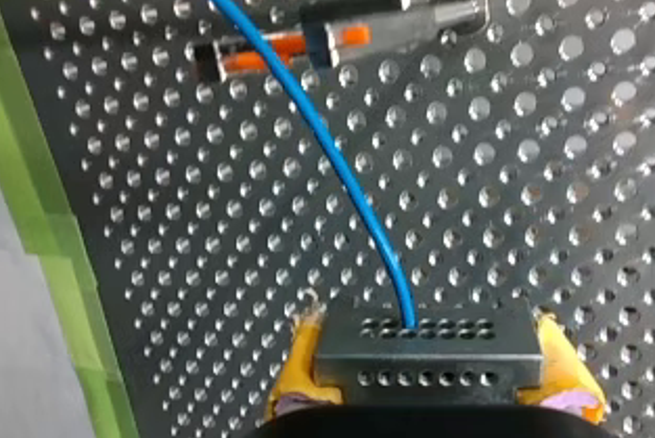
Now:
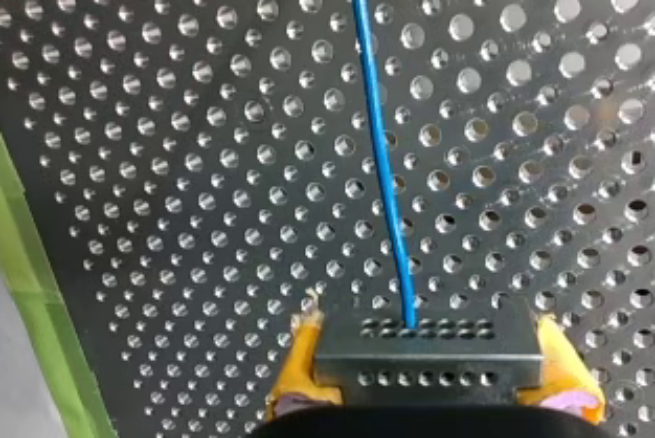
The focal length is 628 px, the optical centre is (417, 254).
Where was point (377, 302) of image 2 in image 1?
hidden
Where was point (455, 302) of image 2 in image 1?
hidden
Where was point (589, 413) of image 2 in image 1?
on the gripper
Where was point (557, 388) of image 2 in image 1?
on the gripper
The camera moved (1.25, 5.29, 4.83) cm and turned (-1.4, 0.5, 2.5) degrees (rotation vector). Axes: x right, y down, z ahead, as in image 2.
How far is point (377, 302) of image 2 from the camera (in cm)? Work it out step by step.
In image 1: hidden, so can't triangulate
Depth ≈ 31.1 cm
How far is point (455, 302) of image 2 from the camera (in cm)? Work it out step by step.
In image 1: hidden, so can't triangulate
Depth ≈ 30.0 cm
